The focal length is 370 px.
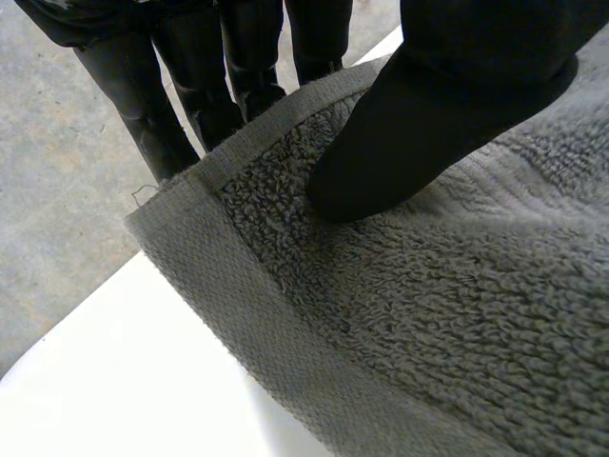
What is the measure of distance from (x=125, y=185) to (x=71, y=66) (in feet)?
0.510

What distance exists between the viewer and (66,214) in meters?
0.481

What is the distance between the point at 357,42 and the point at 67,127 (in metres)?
0.466

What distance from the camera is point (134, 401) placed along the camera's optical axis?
236 millimetres

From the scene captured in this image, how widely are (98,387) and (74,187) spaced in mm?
301

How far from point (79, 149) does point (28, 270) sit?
0.169 metres

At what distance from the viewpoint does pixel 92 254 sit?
0.504 metres

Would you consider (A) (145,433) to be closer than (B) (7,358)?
Yes

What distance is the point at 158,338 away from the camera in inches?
11.17

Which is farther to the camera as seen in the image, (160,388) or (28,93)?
(28,93)

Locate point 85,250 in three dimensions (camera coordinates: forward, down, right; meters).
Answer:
(0.499, 0.026, -0.296)

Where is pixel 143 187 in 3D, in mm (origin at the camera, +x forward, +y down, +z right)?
(514, -62, -224)

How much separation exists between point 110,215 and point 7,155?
13.1cm

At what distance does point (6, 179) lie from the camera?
44.5 centimetres

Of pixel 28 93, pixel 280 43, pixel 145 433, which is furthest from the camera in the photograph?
pixel 280 43

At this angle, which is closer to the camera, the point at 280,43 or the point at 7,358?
the point at 7,358

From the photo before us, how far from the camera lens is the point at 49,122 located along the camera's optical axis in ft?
1.492

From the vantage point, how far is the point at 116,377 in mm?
276

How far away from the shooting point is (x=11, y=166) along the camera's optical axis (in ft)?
1.461

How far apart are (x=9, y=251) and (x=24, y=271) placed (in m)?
0.030

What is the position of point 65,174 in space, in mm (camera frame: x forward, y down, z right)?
(472, -73, -306)

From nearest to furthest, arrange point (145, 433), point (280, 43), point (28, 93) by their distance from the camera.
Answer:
1. point (145, 433)
2. point (28, 93)
3. point (280, 43)

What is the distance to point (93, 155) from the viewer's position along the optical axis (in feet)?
1.588
